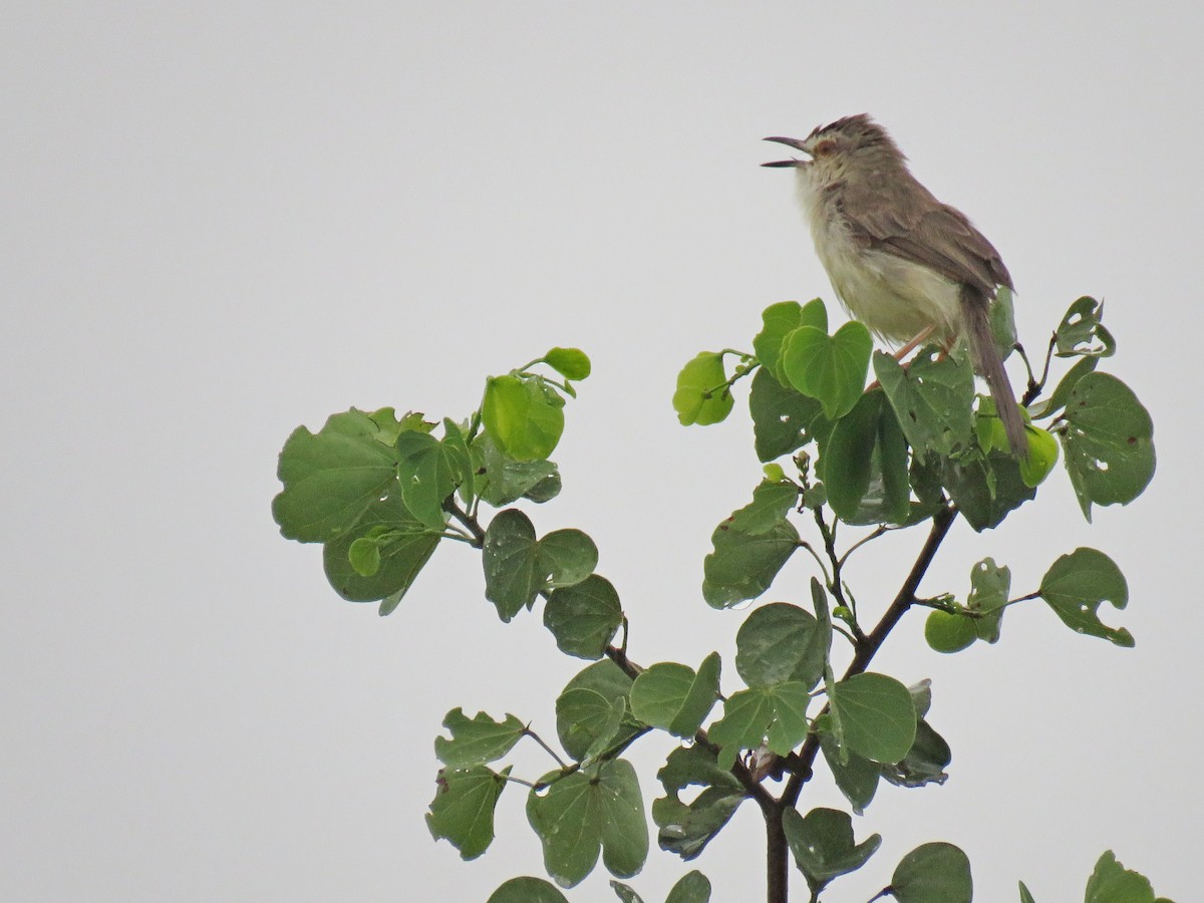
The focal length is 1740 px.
Tell me the distance from the viewpoint to the bird.
48.3 cm.
need width of the bird
4.2 cm.
